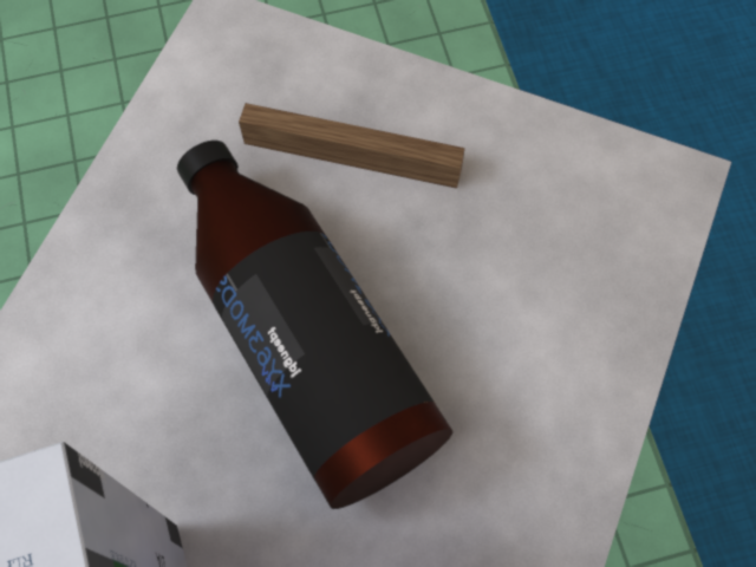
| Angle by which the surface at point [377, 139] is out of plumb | 90° |
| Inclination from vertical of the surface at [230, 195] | 62° |
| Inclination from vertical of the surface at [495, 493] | 90° |
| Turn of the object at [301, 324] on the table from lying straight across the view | 59° |
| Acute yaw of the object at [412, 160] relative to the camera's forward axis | 75° |
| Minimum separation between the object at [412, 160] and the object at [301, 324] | 24 mm |
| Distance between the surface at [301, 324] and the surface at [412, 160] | 134 mm |
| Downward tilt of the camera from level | 67° |
